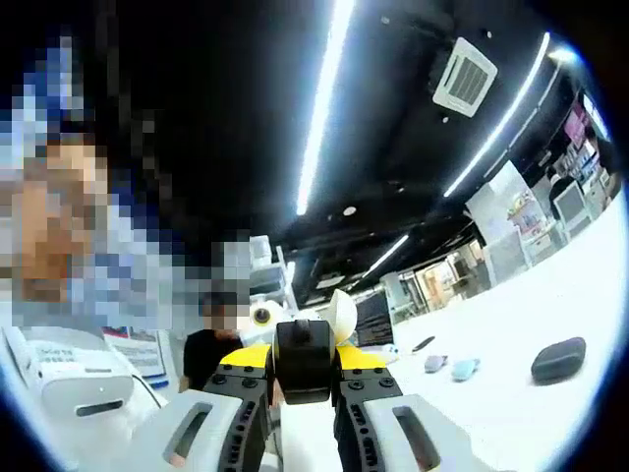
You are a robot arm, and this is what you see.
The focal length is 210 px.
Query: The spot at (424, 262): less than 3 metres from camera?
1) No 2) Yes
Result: 1
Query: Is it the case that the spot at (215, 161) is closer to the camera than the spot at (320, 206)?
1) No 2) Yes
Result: 2
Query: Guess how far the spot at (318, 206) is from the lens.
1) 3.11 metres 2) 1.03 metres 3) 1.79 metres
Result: 1
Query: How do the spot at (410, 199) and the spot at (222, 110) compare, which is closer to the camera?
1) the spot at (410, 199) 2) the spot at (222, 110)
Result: 2
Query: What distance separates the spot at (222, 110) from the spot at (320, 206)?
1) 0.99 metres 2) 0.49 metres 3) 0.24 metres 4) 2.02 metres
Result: 4
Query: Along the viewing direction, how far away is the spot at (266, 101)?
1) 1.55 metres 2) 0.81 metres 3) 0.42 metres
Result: 1
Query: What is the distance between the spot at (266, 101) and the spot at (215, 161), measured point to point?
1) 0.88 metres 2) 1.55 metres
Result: 1
